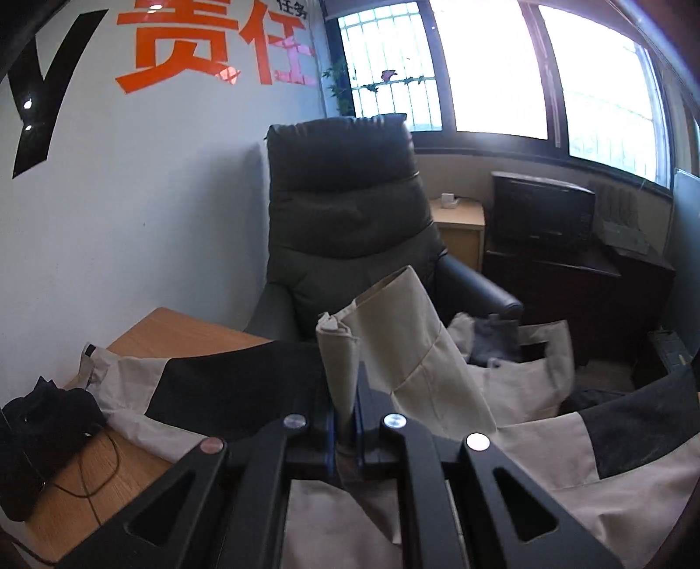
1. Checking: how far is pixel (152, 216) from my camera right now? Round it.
That's 66 centimetres.
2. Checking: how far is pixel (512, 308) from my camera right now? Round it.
That's 60 centimetres.
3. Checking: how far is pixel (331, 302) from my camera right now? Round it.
That's 92 centimetres.
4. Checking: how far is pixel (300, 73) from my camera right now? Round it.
That's 105 centimetres.
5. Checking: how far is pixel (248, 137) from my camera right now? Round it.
That's 91 centimetres.
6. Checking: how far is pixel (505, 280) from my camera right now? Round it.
That's 101 centimetres.
